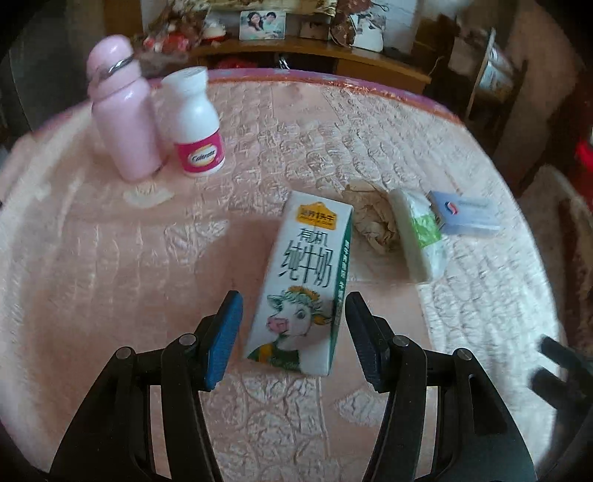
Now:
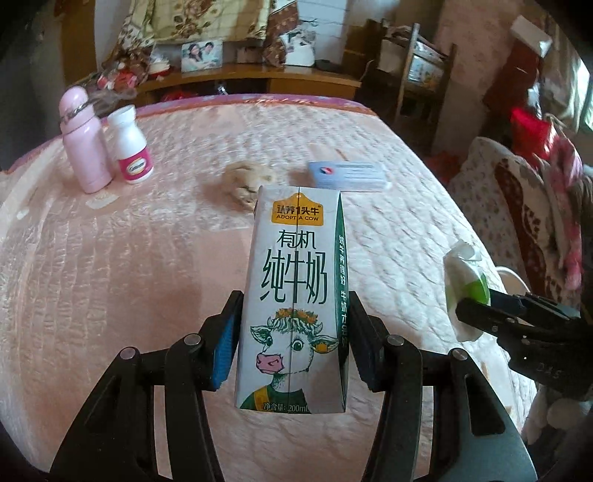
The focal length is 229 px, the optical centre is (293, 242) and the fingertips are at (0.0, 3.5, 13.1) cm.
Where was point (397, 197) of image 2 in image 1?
[504, 249]
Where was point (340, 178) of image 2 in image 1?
[465, 222]
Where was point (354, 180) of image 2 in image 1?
[476, 225]
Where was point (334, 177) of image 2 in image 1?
[460, 219]
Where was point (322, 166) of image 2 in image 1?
[446, 200]
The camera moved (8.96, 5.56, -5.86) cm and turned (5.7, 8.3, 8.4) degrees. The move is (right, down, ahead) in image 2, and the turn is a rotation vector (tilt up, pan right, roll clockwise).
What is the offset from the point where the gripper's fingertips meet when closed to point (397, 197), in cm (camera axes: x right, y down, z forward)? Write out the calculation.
In image 1: (504, 249)
Lens distortion: too large to triangulate
Depth ≈ 30.3 cm
Right of the camera ≈ 15.1 cm
Down from the camera ≈ -6.5 cm
Offset = (right, down, depth) − fingertips = (15.1, -6.5, 30.3) − (0.0, 3.5, 13.1) = (15.1, -10.0, 17.2) cm
Between the fingers? no
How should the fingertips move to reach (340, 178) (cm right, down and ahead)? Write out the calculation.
In image 1: (465, 222)
Lens distortion: too large to triangulate
Depth ≈ 27.9 cm
Right of the camera ≈ 6.0 cm
Down from the camera ≈ -8.1 cm
Offset = (right, down, depth) − fingertips = (6.0, -8.1, 27.9) − (0.0, 3.5, 13.1) = (6.0, -11.6, 14.8) cm
Between the fingers? no
